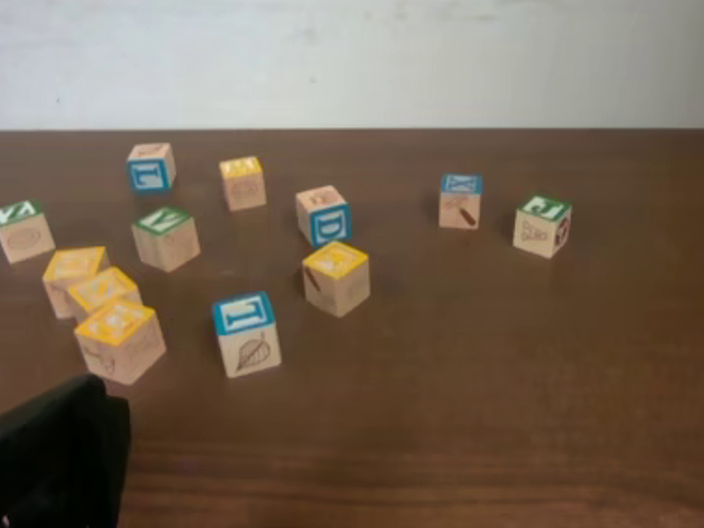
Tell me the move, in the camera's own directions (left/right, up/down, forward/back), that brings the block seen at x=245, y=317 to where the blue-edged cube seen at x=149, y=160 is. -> left: 0.125 m; up: 0.095 m; forward: 0.170 m
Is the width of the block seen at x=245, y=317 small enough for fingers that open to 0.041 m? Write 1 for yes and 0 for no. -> 1
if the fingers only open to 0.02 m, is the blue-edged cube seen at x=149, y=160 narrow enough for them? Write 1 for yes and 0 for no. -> 0
